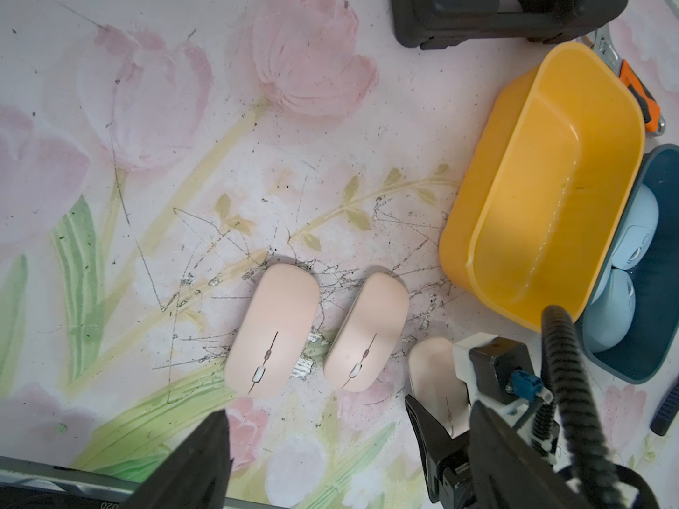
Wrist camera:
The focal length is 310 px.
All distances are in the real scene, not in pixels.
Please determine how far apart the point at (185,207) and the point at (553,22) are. roughly 37.1 cm
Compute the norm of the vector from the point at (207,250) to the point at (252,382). Looks like 10.9 cm.
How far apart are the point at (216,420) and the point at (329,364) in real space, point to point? I'd say 20.7 cm.
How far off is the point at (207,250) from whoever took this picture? Its depth is about 26.5 cm.
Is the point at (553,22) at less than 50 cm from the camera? yes
